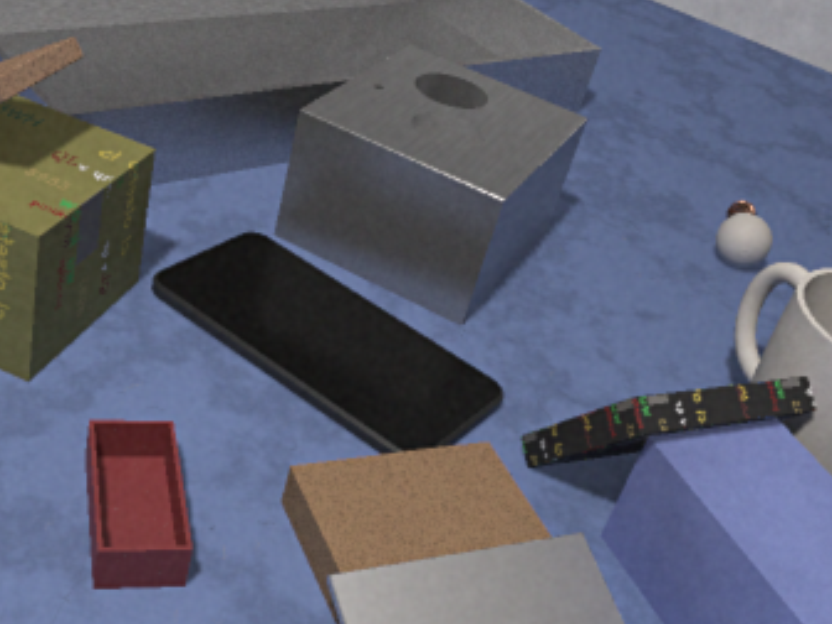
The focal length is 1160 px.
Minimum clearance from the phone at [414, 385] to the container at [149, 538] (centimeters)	7
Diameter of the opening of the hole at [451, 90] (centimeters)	4
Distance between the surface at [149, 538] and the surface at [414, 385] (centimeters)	15
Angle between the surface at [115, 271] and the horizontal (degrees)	90
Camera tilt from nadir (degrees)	56
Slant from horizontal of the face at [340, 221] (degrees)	90
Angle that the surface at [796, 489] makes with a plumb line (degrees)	90
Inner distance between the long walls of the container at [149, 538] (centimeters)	3
